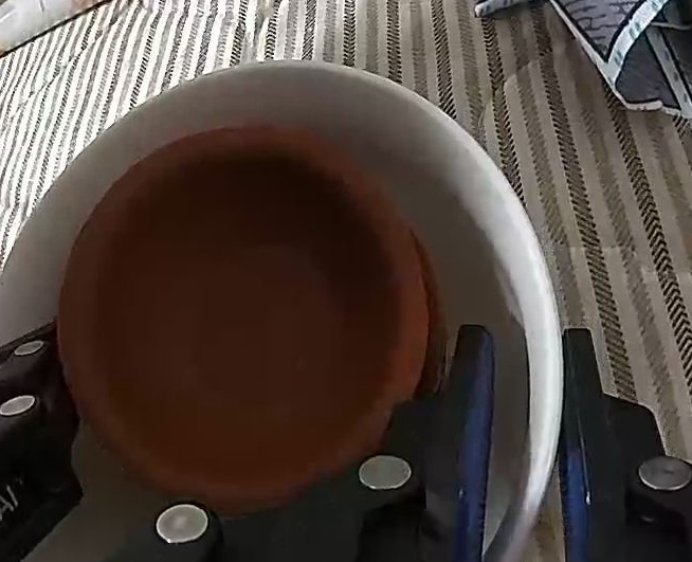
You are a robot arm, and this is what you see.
The distance between the lens and point (506, 257) is 103 mm.
Point (456, 375) lies at roughly 102 mm from the camera.
Compared with point (164, 311), point (561, 125) is farther from the lens by 38 mm.
Measured from the camera, the closer of point (150, 388) and point (233, 12) is point (150, 388).
